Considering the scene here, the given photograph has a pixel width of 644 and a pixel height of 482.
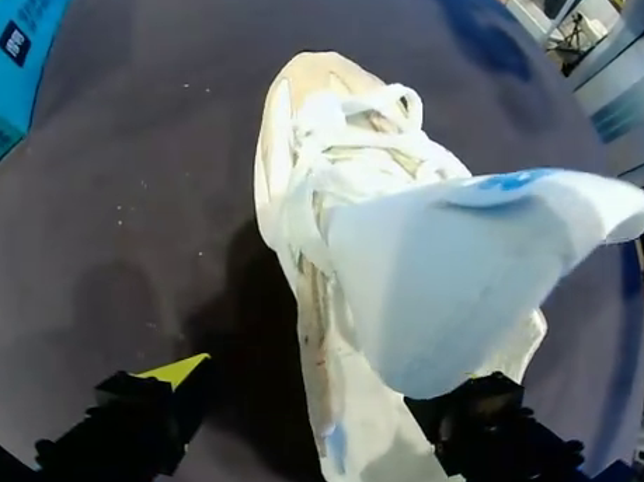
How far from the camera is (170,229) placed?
18.0 cm

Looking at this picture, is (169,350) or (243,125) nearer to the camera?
(169,350)

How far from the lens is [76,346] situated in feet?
0.513

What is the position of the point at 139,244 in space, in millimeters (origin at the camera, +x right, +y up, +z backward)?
(-125, -2, -176)

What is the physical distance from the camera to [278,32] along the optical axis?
0.218 meters

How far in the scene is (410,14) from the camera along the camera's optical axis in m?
0.239

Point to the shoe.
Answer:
(329, 255)

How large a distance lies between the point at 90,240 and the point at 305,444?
0.696 ft

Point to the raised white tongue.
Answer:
[469, 268]

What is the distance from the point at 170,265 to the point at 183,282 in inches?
0.57

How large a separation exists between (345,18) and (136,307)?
306mm

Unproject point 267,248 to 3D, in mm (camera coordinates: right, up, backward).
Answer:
(-34, -5, -184)

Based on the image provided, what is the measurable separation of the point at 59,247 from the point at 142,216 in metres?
0.087

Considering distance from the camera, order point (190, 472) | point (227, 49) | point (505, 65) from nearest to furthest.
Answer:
point (190, 472) < point (227, 49) < point (505, 65)

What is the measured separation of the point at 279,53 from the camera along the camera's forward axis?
0.699ft

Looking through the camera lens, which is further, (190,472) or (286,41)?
(286,41)

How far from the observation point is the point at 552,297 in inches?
7.80

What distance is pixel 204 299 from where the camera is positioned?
17.5cm

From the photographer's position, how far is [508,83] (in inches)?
9.25
